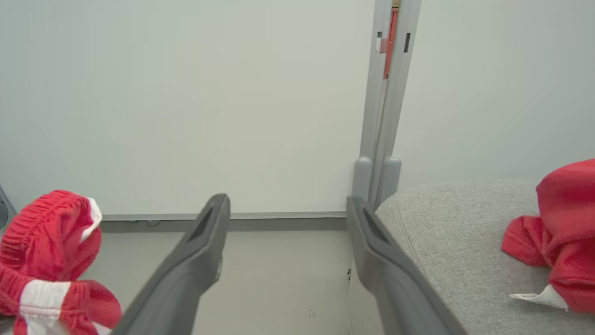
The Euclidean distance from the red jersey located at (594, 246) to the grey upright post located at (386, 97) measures 49 centimetres.
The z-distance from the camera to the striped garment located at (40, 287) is 15 centimetres.
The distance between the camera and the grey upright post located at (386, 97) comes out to 63 centimetres.
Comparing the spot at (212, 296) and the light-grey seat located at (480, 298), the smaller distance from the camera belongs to the light-grey seat located at (480, 298).
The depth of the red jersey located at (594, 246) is 19 centimetres.
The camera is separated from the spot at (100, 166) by 68 centimetres.
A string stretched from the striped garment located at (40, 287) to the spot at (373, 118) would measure 62 centimetres.
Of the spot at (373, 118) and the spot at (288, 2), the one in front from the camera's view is the spot at (288, 2).
